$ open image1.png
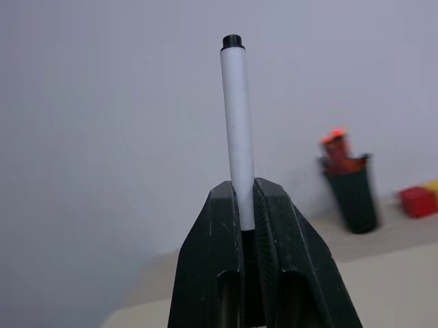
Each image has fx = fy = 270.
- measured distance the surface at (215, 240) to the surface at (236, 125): 4 cm.
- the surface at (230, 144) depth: 10 cm.
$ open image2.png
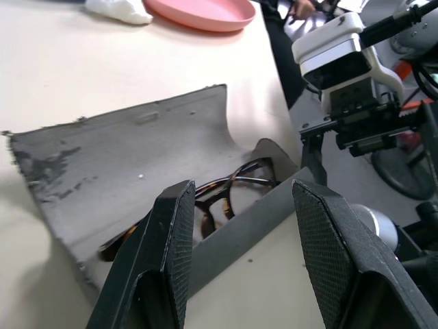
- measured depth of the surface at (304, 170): 21 cm.
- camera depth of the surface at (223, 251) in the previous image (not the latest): 6 cm.
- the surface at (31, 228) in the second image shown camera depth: 14 cm.
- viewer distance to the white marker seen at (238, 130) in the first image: 9 cm.
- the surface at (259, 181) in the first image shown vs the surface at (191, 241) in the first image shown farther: The surface at (259, 181) in the first image shown.
